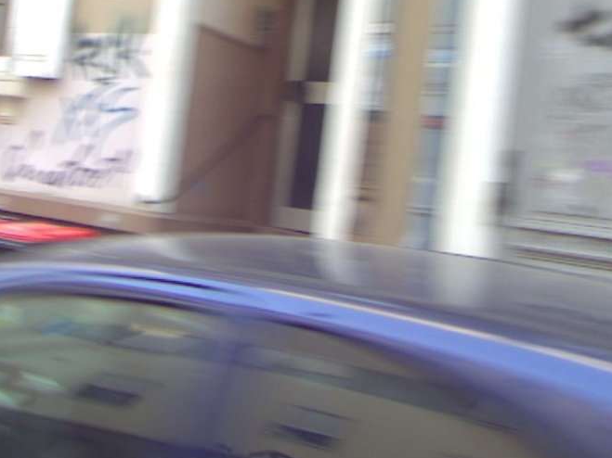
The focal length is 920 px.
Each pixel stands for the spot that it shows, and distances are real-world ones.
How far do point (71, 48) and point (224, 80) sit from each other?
109 cm

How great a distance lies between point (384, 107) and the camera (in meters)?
5.12

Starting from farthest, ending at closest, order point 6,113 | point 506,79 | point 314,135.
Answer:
1. point 314,135
2. point 6,113
3. point 506,79

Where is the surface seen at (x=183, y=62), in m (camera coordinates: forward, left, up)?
(5.98, 0.82, 1.06)

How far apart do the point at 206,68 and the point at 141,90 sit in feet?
1.64

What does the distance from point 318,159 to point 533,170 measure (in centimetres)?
341

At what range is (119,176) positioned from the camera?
240 inches

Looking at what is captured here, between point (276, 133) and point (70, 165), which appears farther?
point (276, 133)

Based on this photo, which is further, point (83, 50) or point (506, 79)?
point (83, 50)

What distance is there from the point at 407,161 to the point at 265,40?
216 centimetres

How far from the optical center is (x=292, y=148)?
7.09 m

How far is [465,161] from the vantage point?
501cm

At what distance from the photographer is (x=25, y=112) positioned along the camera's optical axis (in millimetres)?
6520

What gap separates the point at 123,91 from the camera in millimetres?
6095

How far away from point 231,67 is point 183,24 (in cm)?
65

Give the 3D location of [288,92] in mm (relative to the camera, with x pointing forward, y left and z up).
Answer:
(7058, 154, 1019)

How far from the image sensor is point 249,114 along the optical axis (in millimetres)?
6781

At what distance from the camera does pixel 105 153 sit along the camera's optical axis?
242 inches

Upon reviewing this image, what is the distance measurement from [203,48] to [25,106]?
4.69ft

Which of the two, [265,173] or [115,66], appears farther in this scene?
[265,173]

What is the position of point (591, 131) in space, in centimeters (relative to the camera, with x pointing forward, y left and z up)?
(490, -146, 49)

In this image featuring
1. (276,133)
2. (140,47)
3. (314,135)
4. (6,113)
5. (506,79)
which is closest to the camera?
(506,79)

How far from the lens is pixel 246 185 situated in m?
6.89
